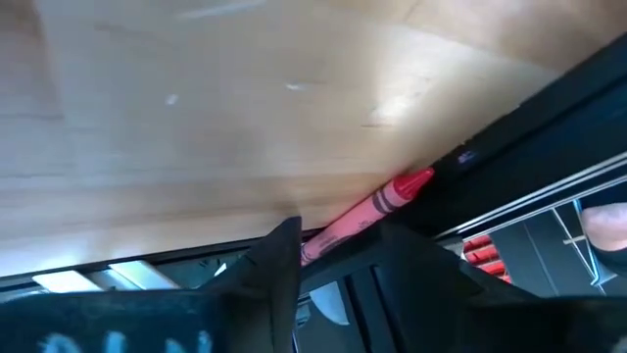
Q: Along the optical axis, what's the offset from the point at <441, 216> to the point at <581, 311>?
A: -0.072 m
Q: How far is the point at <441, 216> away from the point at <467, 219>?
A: 0.008 m
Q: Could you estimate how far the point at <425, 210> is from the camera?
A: 0.112 m
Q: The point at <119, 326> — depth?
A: 0.036 m
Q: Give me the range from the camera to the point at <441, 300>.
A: 0.067 m
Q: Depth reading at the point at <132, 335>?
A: 0.037 m
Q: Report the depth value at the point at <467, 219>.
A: 0.103 m
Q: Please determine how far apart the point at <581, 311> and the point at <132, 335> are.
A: 0.052 m
